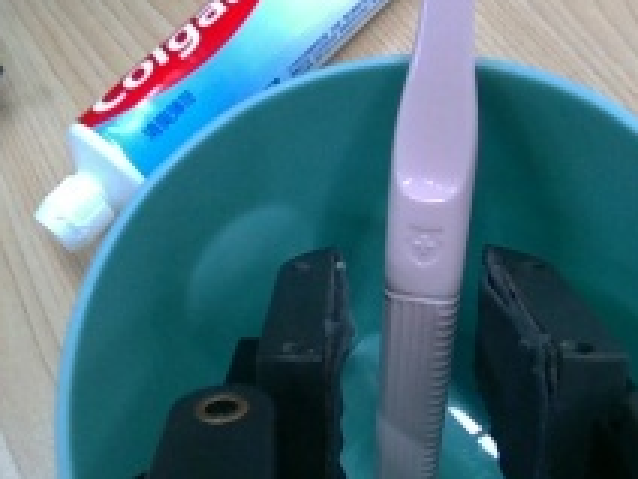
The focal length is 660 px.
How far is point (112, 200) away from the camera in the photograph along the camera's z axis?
0.633 feet

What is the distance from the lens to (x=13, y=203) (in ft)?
0.746

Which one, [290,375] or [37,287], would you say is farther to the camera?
[37,287]

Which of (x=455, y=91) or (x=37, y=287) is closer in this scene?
(x=455, y=91)

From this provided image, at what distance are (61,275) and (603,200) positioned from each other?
169mm

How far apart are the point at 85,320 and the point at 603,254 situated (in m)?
0.076

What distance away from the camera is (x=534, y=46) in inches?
8.60

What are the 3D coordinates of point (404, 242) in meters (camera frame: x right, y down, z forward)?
(0.012, 0.000, 0.090)

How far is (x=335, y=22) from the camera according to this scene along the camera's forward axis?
215 millimetres

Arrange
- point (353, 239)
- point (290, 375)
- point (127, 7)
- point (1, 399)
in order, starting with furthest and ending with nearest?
point (127, 7) > point (1, 399) > point (353, 239) > point (290, 375)

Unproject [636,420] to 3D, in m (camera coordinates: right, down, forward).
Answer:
(0.032, 0.018, 0.063)

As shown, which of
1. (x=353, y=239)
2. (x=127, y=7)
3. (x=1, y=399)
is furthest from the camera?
(x=127, y=7)

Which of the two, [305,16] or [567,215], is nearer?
[567,215]

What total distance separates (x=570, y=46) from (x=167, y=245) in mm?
170

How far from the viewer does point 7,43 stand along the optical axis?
26.3 cm

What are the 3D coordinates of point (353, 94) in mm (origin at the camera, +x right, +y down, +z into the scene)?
(6, -22, 102)

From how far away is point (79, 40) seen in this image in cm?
25.7

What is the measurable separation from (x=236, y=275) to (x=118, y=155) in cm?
8.1

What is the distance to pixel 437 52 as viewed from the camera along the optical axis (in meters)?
0.079

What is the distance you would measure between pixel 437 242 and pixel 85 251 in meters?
0.154

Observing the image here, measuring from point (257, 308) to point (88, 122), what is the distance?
10.2cm

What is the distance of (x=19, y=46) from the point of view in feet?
0.857

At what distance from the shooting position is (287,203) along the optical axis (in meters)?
0.118
